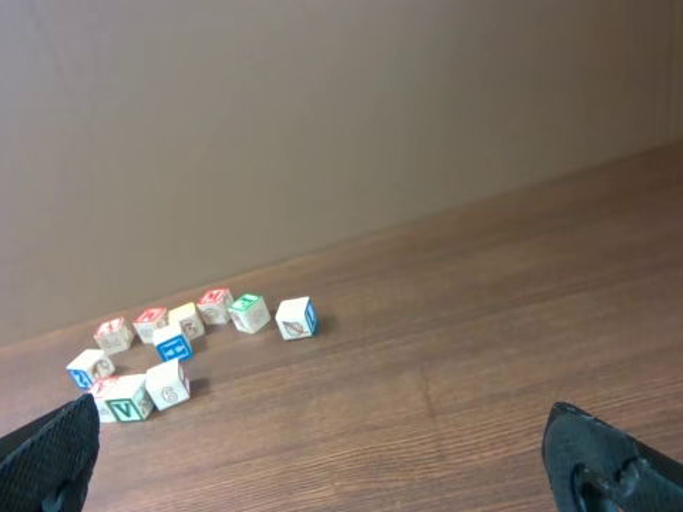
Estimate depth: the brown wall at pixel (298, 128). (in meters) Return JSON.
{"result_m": 0.569}
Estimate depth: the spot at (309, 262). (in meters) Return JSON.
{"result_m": 0.612}
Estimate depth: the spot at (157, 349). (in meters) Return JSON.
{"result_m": 0.471}
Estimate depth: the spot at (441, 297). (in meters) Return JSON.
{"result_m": 0.455}
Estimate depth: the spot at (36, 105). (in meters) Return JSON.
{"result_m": 0.522}
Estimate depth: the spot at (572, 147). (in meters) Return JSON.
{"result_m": 0.621}
